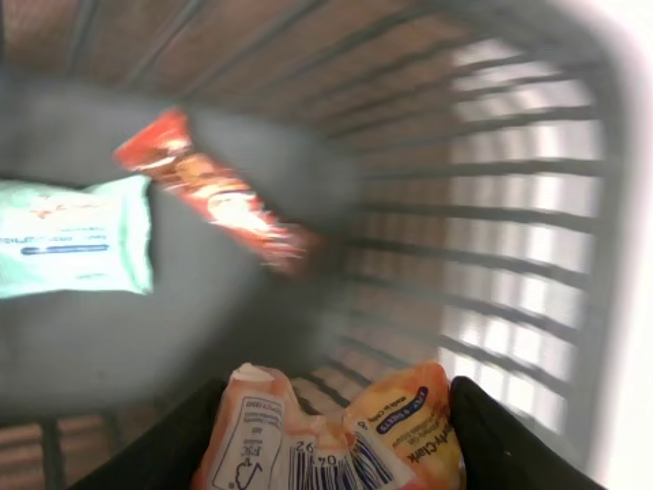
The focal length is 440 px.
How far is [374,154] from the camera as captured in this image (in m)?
0.389

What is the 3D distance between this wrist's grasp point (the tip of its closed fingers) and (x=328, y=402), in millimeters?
298

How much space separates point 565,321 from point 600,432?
67 millimetres

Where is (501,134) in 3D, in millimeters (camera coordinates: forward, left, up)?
(288, -115, 73)

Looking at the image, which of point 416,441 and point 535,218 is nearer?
point 416,441

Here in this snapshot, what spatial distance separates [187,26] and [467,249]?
23.8 centimetres

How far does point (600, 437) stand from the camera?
0.264m

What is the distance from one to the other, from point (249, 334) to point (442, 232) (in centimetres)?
18.8

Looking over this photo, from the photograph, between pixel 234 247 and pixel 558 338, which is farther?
pixel 234 247

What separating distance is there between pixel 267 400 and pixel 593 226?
257 millimetres

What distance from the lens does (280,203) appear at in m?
0.398

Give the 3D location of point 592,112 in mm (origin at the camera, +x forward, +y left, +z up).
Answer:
(240, -147, 73)

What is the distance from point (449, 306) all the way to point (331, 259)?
5.22 inches

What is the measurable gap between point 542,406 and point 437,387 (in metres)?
0.253

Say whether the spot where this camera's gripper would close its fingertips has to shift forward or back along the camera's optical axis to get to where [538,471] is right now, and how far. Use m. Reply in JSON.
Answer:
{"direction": "back", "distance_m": 0.038}

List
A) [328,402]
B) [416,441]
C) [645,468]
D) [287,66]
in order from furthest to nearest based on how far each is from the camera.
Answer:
[645,468], [328,402], [287,66], [416,441]

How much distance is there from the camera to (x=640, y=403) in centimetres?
41.9

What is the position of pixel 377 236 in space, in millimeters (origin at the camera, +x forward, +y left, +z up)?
(408, -47, 8)

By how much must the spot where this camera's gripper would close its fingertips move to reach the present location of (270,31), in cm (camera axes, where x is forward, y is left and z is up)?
(12.9, 2.9, 14.2)

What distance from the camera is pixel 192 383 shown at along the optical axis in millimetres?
365

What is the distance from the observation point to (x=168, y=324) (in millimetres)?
355

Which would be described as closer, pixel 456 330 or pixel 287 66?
pixel 287 66

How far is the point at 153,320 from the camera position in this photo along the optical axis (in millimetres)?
349

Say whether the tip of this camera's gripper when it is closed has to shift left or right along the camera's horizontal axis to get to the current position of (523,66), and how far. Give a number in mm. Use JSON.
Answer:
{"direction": "right", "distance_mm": 108}

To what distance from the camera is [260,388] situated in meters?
0.075

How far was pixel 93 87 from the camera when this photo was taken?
0.991ft

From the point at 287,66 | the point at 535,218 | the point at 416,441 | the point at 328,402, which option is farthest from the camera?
the point at 328,402
